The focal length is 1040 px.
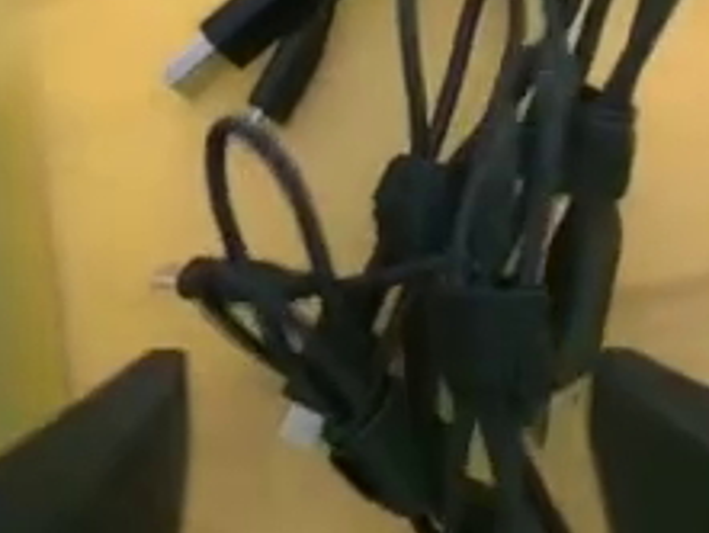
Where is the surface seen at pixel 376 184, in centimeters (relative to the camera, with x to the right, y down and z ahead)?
(0.4, -1.7, 21.2)

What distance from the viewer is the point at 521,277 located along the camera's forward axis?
0.545 ft

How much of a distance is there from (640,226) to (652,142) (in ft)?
0.055

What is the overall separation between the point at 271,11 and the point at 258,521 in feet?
0.336

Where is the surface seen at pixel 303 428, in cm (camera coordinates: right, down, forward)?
(-1.0, 3.2, 20.6)

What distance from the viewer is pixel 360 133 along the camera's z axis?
0.702ft

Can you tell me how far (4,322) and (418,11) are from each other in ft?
0.347

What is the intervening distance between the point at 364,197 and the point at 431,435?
0.056 metres

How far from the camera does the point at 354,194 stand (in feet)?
0.698

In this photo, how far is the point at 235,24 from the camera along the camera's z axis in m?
0.210

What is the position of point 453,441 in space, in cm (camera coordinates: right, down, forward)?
(1.6, 2.8, 17.0)

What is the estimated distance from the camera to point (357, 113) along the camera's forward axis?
21.5 centimetres

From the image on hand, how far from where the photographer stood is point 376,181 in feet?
0.694

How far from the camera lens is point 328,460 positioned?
20.8 cm

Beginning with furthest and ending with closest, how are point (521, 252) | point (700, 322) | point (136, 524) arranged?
point (700, 322)
point (521, 252)
point (136, 524)

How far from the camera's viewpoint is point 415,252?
0.184 m

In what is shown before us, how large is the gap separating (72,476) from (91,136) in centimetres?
16.0

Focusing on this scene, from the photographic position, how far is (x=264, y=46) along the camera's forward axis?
0.216 metres

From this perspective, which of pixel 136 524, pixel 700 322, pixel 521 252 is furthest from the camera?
pixel 700 322

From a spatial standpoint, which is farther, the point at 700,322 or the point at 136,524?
the point at 700,322

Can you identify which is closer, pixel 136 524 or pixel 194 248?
pixel 136 524

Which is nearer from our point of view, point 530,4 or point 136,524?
point 136,524

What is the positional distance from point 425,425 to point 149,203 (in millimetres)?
81
